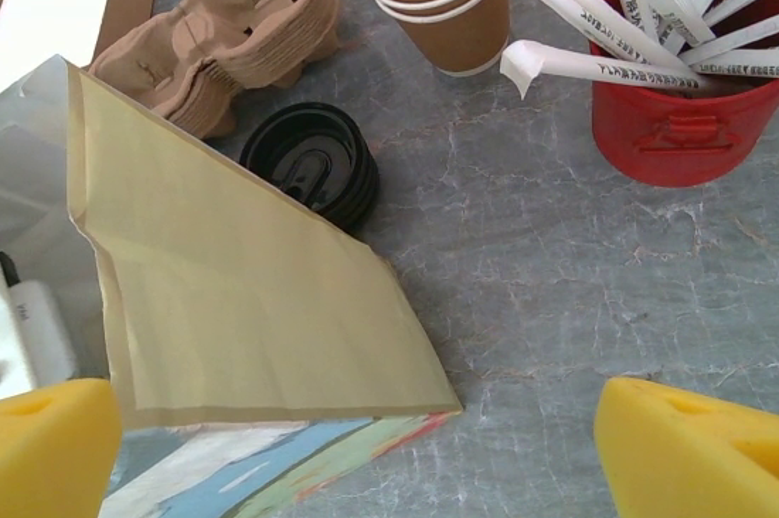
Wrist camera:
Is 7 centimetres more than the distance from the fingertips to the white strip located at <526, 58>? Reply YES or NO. NO
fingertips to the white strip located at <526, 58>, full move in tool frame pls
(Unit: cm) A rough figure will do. You'd move 6 centimetres right, 3 centimetres up and 13 centimetres forward.
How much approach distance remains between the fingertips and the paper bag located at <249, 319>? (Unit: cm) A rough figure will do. 6 centimetres from the fingertips.
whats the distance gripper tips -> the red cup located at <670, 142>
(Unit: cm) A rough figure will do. The gap is 24 centimetres.
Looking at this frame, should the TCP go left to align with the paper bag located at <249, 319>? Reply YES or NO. YES
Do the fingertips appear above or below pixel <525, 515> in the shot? The fingertips appear above pixel <525, 515> in the shot.
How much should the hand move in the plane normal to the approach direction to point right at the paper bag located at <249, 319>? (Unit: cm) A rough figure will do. The sideways and vertical offset from the gripper's axis to the paper bag located at <249, 319> is 3 centimetres left and 3 centimetres down.
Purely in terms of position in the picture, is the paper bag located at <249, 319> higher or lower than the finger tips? In the picture, the paper bag located at <249, 319> appears higher than the finger tips.
